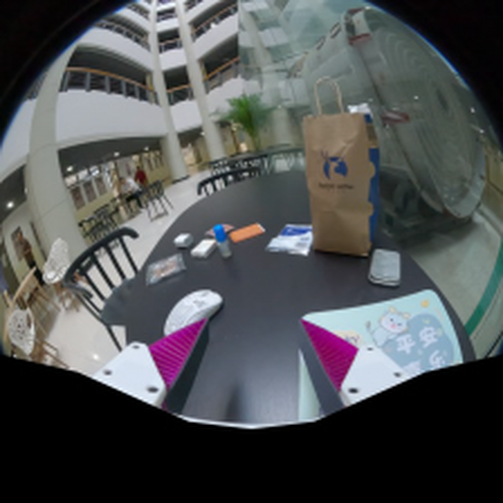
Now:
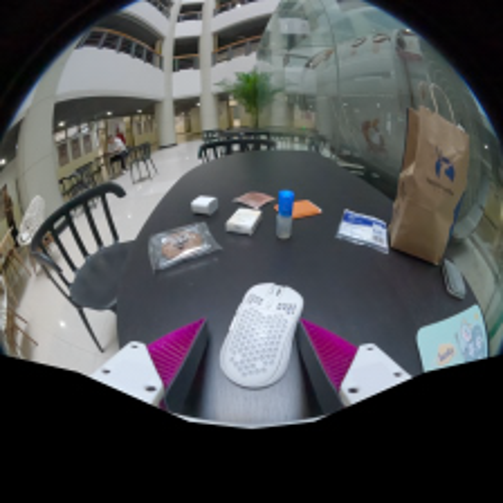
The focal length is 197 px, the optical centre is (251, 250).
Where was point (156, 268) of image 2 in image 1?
[148, 284]
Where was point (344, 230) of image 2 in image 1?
[274, 242]
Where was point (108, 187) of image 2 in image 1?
[124, 231]
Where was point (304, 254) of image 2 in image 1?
[233, 266]
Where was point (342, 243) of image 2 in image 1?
[268, 254]
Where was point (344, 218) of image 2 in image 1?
[282, 232]
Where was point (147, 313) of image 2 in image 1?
[141, 307]
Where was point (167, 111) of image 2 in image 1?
[173, 145]
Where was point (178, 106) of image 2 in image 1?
[183, 139]
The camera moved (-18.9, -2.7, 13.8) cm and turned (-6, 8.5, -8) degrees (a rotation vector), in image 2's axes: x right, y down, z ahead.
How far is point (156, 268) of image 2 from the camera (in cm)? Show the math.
Same point in image 1: (148, 284)
Lens distortion: too large to triangulate
Depth ≈ 27.1 cm
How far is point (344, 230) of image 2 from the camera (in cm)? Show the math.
Same point in image 1: (274, 242)
Lens distortion: too large to triangulate
Depth ≈ 34.7 cm
